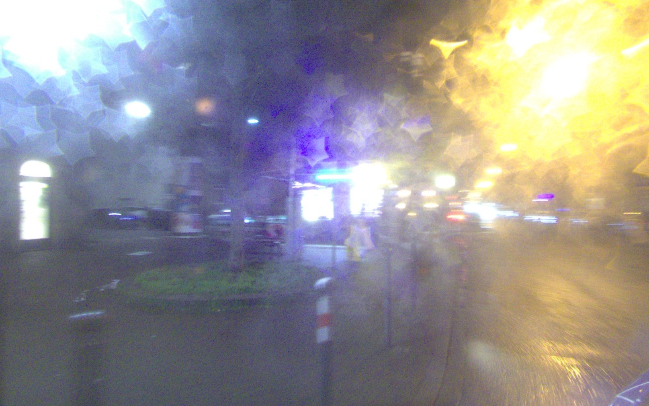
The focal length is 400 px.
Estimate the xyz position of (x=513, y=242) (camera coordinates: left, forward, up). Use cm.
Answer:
(-810, 1751, -162)

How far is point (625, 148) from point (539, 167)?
44408mm

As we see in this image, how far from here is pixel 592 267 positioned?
10.1 m

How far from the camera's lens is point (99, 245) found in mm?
13340

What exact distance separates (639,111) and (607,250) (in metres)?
25.6

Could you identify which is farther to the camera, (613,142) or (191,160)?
(613,142)

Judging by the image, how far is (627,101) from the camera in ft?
116

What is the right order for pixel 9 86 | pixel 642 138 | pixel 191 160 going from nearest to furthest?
1. pixel 9 86
2. pixel 191 160
3. pixel 642 138

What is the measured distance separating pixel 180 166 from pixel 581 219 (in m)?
29.0

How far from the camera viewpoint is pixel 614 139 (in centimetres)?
3783

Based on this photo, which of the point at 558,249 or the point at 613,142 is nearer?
the point at 558,249

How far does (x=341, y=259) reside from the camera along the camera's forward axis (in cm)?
1078

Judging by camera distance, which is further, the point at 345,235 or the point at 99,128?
the point at 99,128

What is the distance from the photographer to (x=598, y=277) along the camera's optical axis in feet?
28.3

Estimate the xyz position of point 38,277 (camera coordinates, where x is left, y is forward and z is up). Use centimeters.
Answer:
(575, 781, -144)

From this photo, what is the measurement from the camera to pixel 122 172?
140ft

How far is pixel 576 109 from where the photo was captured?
51.2 meters

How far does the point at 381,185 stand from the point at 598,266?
273 inches

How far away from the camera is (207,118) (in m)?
10.1

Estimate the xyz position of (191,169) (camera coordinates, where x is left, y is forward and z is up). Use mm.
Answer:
(6387, 18895, 1544)

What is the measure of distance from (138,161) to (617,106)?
47.3 metres

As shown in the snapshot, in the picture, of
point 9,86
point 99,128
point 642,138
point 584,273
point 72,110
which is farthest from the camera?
point 642,138

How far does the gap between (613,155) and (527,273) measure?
1467 inches
